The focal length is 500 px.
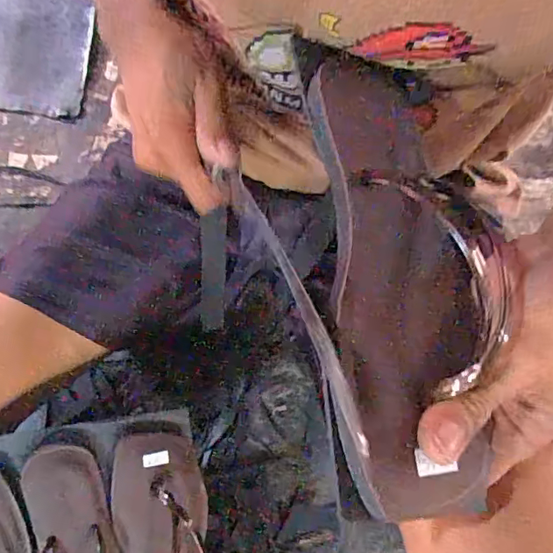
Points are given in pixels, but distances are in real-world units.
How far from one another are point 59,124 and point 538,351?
0.68 m

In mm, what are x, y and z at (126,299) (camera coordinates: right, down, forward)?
(-152, 26, 497)

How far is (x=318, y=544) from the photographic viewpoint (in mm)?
583

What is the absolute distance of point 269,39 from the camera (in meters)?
0.33

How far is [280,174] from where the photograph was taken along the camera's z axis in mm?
450

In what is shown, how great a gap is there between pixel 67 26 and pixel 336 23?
60.8 centimetres

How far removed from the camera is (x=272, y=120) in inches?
16.31

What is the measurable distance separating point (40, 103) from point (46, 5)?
0.15m

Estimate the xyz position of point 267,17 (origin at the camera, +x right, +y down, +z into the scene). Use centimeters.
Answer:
(-0.8, -13.7, 31.1)

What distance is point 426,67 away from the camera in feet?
1.03

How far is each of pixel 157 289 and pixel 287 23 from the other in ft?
0.92

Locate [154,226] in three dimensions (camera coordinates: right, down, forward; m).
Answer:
(-0.125, -0.045, 0.514)

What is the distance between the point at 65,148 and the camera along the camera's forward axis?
703mm

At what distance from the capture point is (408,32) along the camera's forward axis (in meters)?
0.28

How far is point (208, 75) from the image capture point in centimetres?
35.7

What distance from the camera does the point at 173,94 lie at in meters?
0.36
